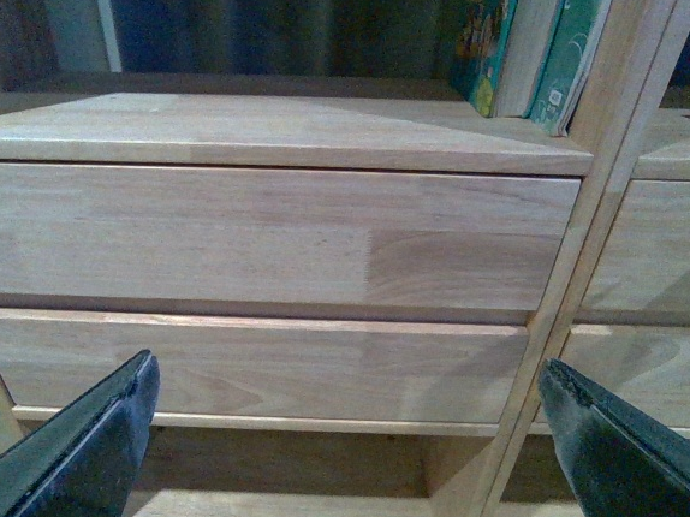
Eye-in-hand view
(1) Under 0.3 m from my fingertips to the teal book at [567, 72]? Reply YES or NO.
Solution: NO
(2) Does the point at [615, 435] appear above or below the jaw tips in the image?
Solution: below
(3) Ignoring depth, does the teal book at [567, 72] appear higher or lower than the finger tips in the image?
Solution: higher
